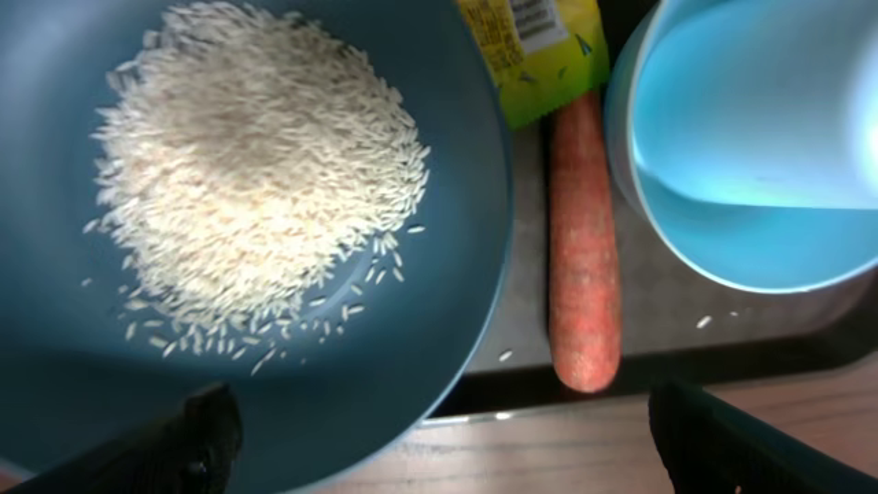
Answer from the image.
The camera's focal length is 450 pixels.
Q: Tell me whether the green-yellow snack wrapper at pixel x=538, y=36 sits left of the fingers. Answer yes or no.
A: No.
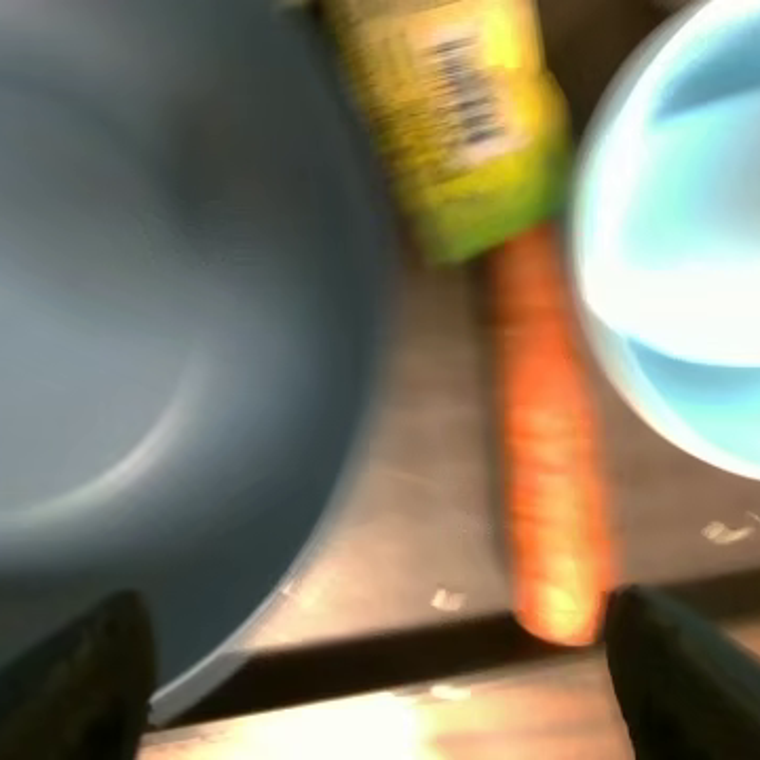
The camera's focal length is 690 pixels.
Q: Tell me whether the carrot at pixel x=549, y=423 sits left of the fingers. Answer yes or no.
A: No.
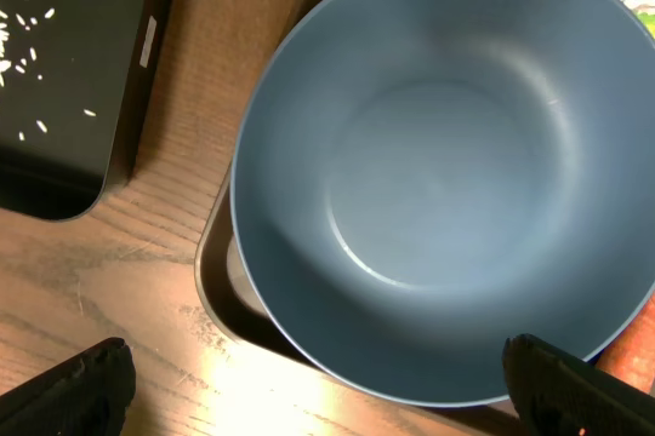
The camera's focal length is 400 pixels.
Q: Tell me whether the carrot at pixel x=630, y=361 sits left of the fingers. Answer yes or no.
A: No.
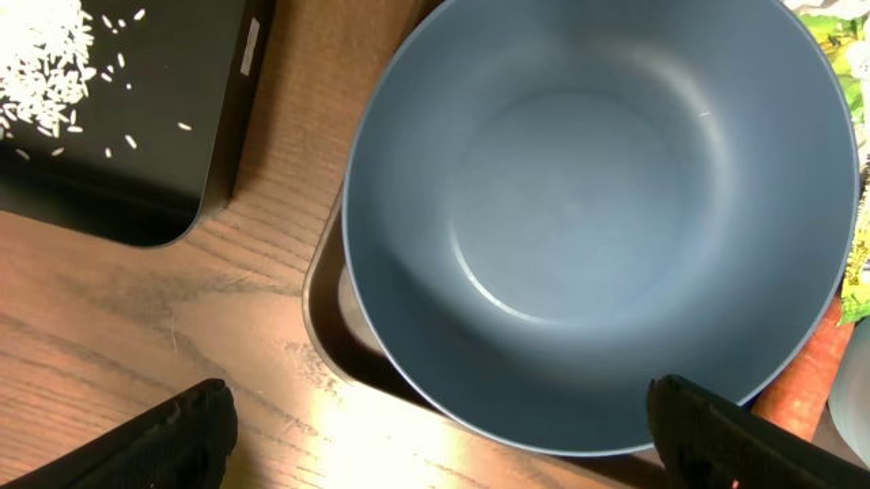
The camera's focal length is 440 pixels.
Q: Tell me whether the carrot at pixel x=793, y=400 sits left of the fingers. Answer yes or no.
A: No.
